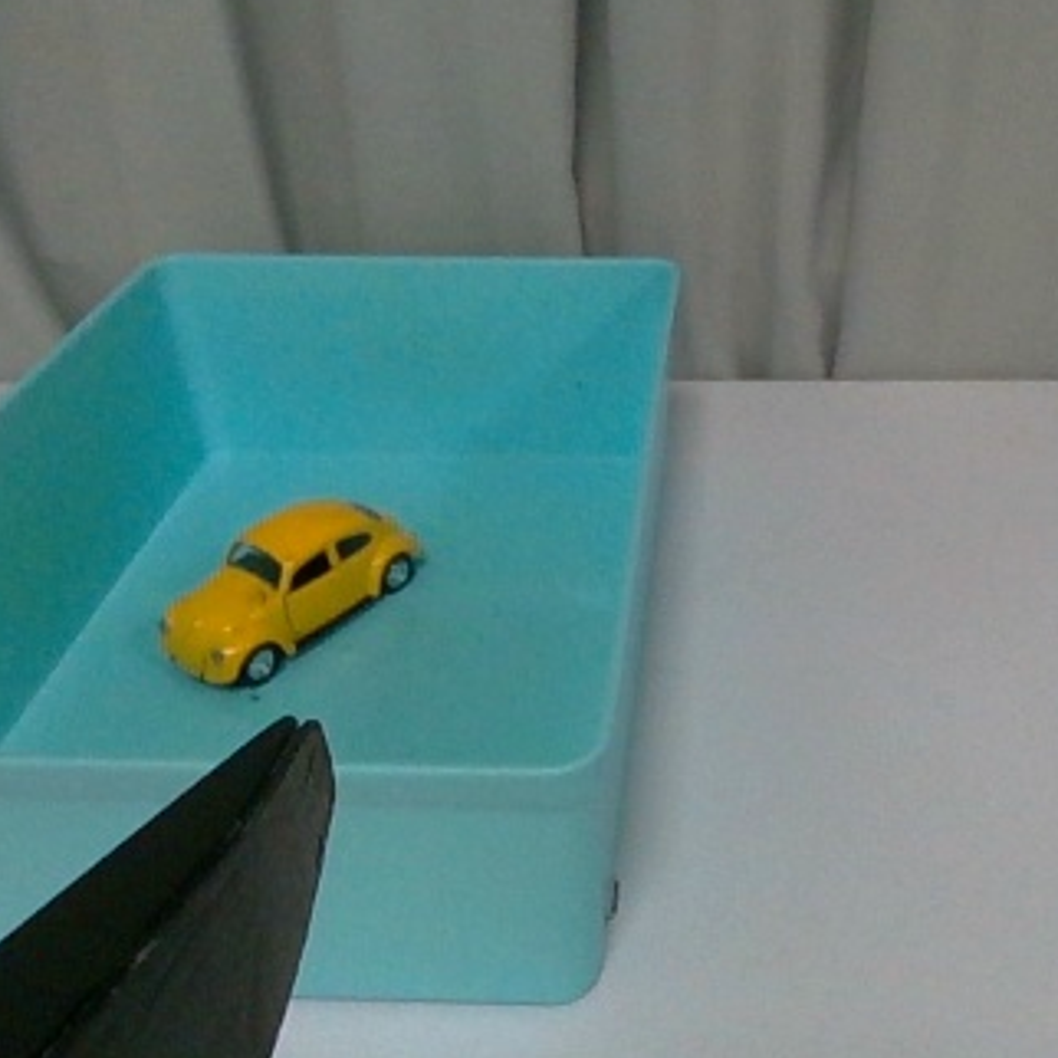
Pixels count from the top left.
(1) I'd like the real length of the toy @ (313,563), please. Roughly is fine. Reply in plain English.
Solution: Around 91 mm, longest side.
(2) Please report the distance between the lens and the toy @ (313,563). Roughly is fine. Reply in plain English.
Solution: Depth: 469 mm.
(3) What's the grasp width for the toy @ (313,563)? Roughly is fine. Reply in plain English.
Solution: My estimate is 44 mm.
